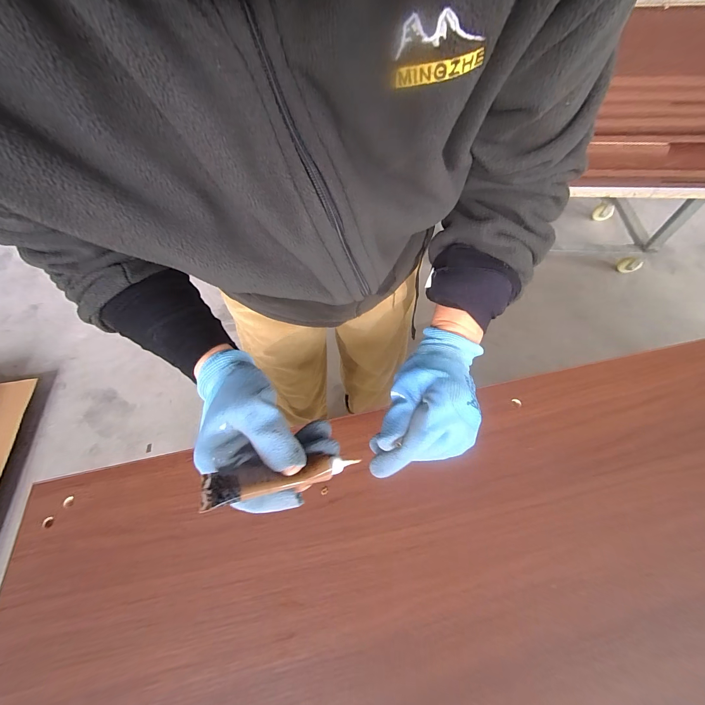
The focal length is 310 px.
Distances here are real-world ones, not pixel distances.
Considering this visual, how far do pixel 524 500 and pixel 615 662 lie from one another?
134 mm

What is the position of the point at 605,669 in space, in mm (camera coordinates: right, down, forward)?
(218, 273, 266)

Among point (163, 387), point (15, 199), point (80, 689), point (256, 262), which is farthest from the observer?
point (163, 387)

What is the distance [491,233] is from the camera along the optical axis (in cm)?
28.8

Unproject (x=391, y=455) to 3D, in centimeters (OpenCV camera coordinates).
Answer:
(3.3, 8.9, 26.4)

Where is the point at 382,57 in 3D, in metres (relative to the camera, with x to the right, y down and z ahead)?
(0.016, -0.151, 0.158)

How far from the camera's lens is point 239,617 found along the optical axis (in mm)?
288

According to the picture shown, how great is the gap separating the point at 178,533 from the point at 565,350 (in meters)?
1.724

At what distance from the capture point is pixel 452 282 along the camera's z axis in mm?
307

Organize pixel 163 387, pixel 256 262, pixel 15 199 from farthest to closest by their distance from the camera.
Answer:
1. pixel 163 387
2. pixel 256 262
3. pixel 15 199

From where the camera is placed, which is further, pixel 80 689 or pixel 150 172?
pixel 80 689

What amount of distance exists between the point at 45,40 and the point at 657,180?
1636mm

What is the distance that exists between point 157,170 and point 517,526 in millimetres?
427

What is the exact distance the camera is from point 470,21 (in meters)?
0.143

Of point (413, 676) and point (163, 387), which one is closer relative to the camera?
point (413, 676)

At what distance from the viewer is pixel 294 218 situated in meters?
0.204

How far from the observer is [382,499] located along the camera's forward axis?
33.9cm

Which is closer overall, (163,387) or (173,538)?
(173,538)

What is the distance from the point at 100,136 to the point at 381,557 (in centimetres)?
38.3

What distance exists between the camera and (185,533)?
0.334 m

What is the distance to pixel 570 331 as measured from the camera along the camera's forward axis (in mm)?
1565

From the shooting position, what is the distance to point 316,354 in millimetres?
683

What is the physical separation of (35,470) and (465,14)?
69.20 inches
